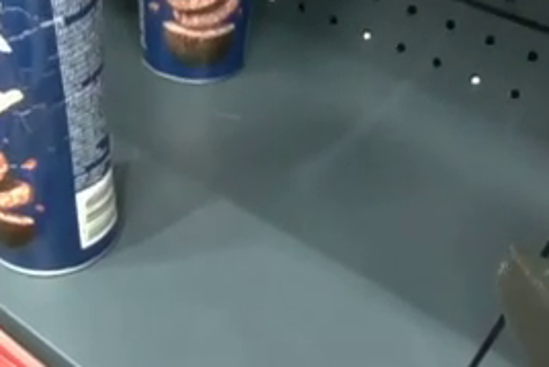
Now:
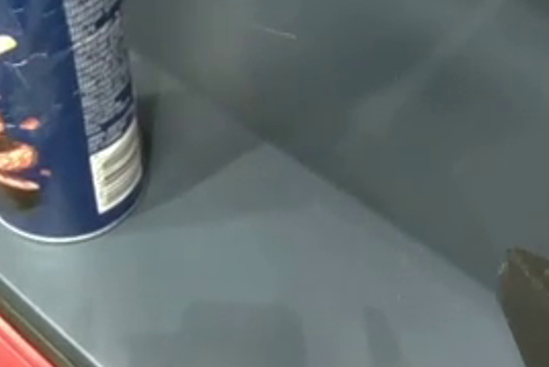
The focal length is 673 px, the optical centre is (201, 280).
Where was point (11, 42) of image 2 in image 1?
[19, 95]
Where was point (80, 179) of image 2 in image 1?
[68, 214]
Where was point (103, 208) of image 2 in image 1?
[85, 243]
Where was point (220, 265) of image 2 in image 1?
[183, 290]
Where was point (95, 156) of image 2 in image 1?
[80, 194]
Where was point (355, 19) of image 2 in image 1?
[289, 105]
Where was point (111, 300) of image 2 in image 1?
[92, 318]
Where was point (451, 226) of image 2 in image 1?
[373, 256]
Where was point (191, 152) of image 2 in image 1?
[157, 205]
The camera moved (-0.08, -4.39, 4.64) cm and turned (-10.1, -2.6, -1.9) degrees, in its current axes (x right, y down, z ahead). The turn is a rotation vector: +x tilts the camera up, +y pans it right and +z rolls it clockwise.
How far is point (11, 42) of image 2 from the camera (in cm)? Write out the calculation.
Same point in image 1: (19, 95)
Lens distortion: small
Corrected for the turn = (19, 95) rotated by (10.1, 2.6, 1.9) degrees = (49, -44)
Shift in y = -44 - 42 = -86 px
Pixels from centre = -44 - 280 = -324 px
Depth = (focal length × move down - pixels from centre × move ahead) / shift = (673 × (-4.39) - (-324) × 4.64) / (-86) = (-2954.47 - (-1503.36)) / (-86) = -1451.11 / (-86) = 16.9 cm
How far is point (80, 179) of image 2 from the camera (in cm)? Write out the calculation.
Same point in image 1: (68, 214)
Lens distortion: small
Corrected for the turn = (68, 214) rotated by (10.1, 2.6, 1.9) degrees = (100, 88)
Shift in y = 88 - 179 = -91 px
Pixels from centre = 88 - 280 = -192 px
Depth = (focal length × move down - pixels from centre × move ahead) / shift = (673 × (-4.39) - (-192) × 4.64) / (-91) = (-2954.47 - (-890.88)) / (-91) = -2063.59 / (-91) = 22.7 cm
